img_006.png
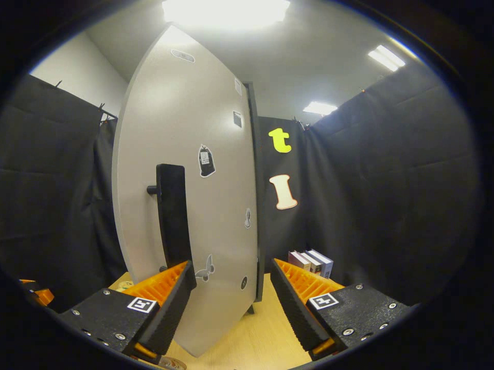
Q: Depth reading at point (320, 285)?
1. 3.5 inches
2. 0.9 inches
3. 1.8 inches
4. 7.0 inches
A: 1
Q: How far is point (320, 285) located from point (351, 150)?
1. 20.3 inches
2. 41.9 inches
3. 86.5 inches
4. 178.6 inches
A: 2
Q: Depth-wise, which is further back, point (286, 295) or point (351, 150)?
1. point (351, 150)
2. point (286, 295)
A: 1
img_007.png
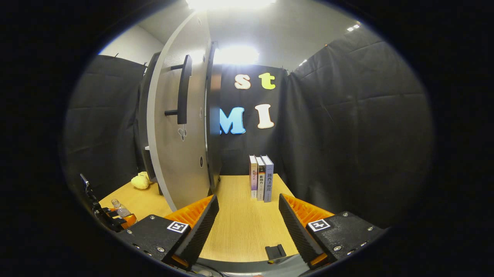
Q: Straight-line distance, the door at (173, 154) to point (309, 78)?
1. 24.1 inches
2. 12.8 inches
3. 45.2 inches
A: 3
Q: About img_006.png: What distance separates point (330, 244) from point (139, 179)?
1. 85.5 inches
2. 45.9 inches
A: 2
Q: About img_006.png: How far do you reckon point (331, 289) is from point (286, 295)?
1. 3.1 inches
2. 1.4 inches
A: 2
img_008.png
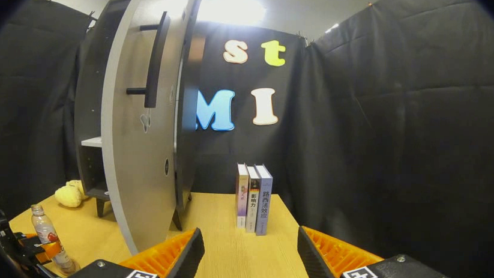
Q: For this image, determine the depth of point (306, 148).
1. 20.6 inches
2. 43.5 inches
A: 2
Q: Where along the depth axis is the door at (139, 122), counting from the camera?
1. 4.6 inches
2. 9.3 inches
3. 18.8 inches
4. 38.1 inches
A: 2
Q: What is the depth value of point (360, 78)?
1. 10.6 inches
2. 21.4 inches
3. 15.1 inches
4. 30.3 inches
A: 4
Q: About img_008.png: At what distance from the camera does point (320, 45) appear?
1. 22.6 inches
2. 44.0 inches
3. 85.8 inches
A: 2
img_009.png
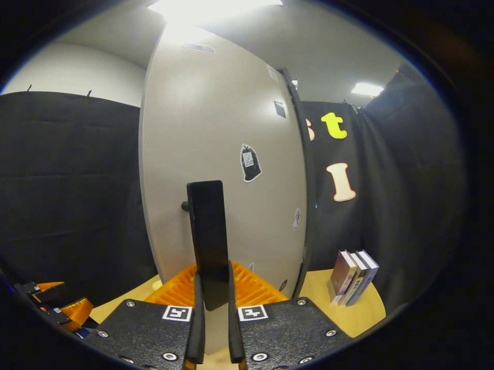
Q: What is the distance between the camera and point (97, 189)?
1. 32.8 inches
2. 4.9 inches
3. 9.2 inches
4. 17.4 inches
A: 4
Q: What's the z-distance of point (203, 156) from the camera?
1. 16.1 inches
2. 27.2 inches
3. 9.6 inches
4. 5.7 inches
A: 4
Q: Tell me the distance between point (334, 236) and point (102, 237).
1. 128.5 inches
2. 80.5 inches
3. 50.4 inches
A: 3
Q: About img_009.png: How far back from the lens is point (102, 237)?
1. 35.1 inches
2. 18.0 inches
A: 2
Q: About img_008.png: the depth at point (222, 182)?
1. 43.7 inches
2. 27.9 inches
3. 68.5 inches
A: 1
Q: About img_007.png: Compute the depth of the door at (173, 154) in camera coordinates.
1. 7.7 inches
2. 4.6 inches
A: 1
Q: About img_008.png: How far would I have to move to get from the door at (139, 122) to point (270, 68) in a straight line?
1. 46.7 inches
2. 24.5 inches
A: 1
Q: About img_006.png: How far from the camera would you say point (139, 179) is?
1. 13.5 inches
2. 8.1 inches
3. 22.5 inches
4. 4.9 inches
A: 4
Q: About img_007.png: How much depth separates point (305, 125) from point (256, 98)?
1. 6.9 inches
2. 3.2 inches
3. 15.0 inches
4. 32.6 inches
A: 1
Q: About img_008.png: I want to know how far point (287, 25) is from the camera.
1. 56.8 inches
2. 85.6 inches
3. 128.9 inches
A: 1
